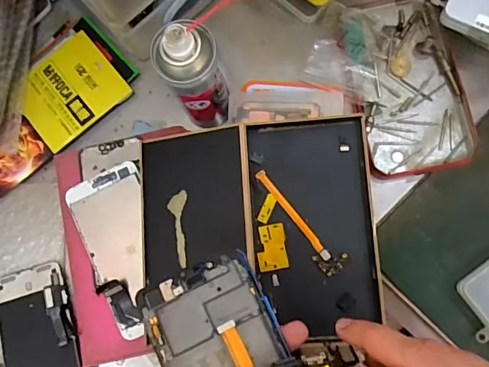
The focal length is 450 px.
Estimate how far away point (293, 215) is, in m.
0.390
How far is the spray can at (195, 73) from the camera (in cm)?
38.9
